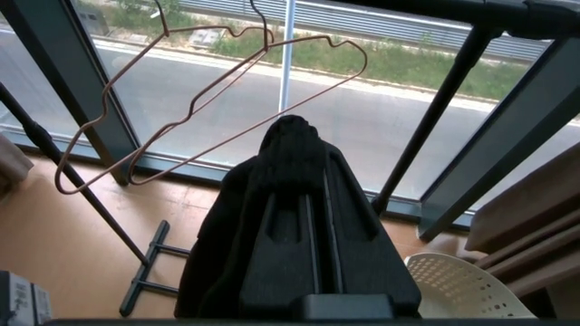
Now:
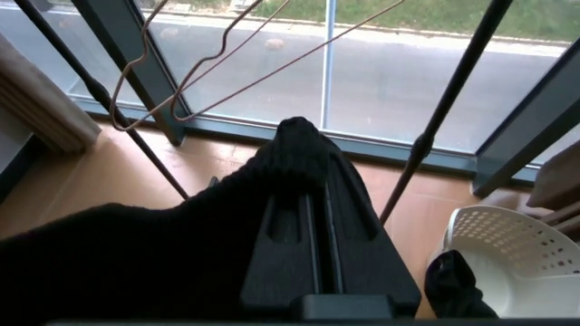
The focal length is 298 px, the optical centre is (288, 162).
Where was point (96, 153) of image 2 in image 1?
[24, 191]
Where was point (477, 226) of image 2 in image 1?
[424, 272]
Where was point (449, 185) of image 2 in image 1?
[397, 229]
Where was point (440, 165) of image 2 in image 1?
[389, 210]
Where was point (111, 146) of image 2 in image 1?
[43, 184]
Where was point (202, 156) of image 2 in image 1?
[151, 197]
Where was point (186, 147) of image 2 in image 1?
[133, 187]
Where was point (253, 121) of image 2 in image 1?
[208, 162]
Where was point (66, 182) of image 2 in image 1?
out of view
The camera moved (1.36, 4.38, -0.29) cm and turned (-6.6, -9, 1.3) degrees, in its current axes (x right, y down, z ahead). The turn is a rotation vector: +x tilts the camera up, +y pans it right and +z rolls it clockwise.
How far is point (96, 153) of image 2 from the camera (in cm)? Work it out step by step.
In image 1: (24, 191)
Lens distortion: small
With the camera's turn undone = (24, 191) rotated by (6.6, 9, -1.3) degrees = (99, 160)
Disparity in y = 160 - 153 = 7 px, too small to triangulate
Depth by eye ≈ 164.4 cm
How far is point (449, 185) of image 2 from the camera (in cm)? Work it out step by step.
In image 1: (397, 229)
Lens distortion: small
With the camera's turn undone = (397, 229) rotated by (6.6, 9, -1.3) degrees = (452, 194)
Disparity in y = 194 - 185 = 9 px, too small to triangulate
Depth by eye ≈ 136.1 cm
